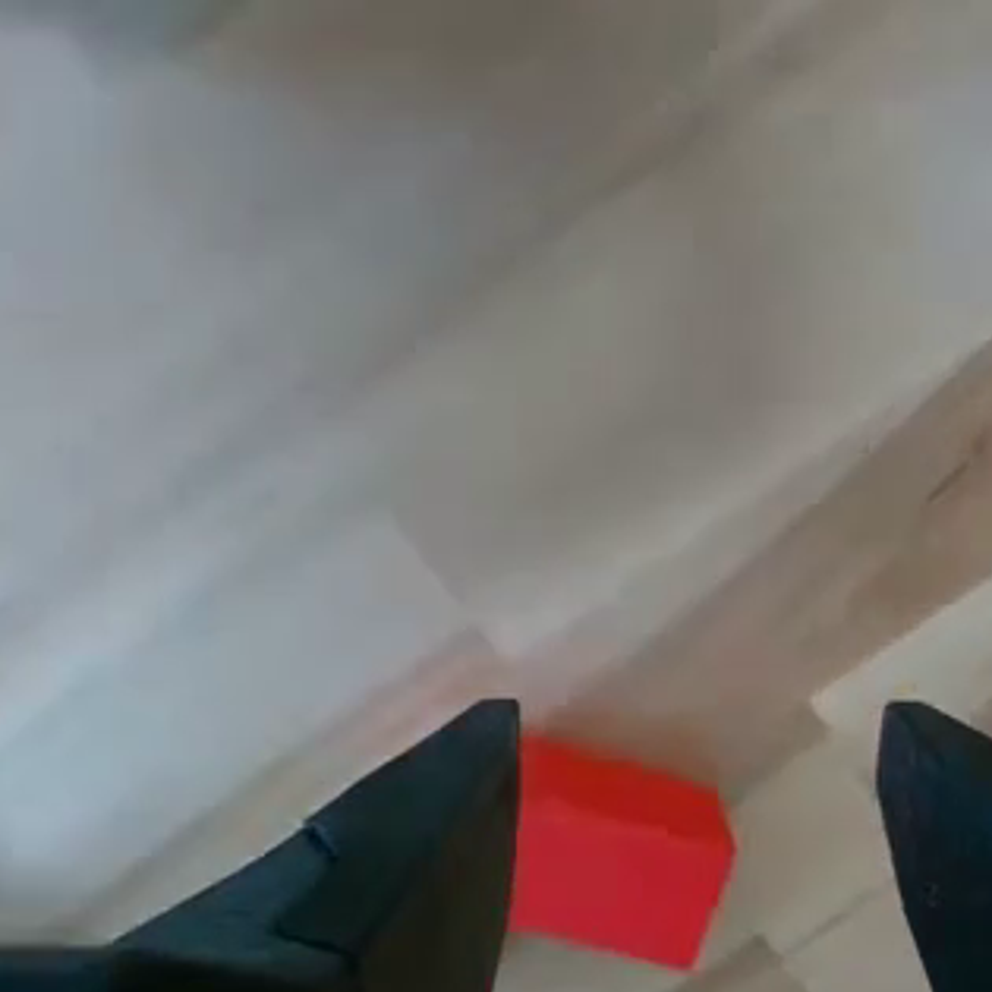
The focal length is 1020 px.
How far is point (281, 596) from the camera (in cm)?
21.7
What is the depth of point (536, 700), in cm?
22.5
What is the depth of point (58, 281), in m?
0.199
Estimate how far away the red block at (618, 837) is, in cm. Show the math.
Real size ≈ 4.1 cm
Edges: (592, 950), (637, 760)
Size in the image = √((637 - 592)² + (950 - 760)²) = 195 px
Distance = focal length × real size / size in the image = 1020 × 4.1 / 195 = 21.4 cm
